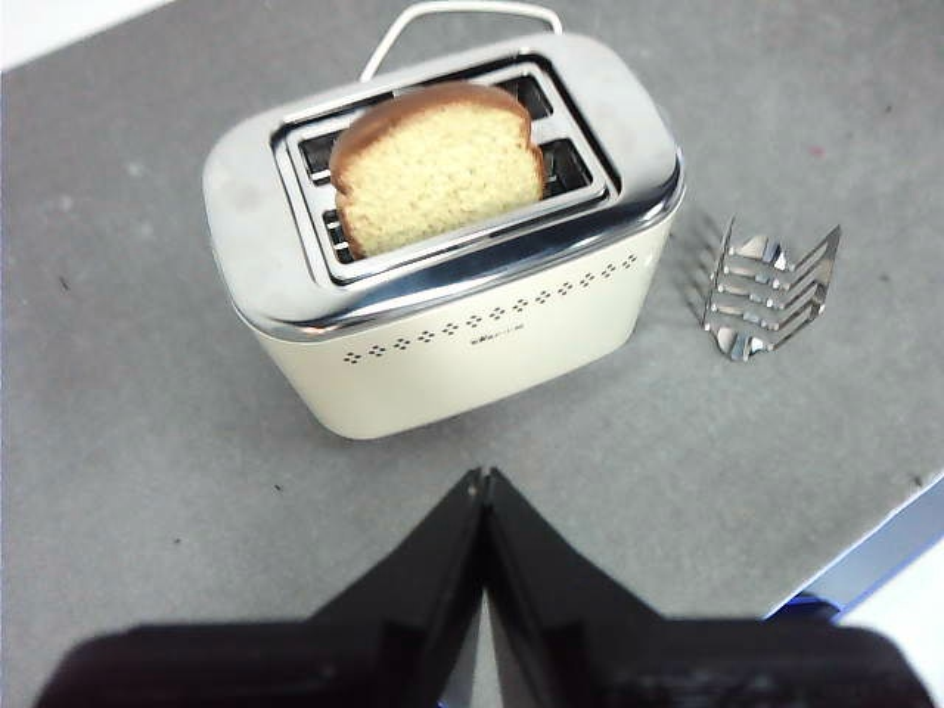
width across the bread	67 mm
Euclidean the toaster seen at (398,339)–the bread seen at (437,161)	92 mm
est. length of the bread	102 mm
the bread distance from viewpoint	336 mm
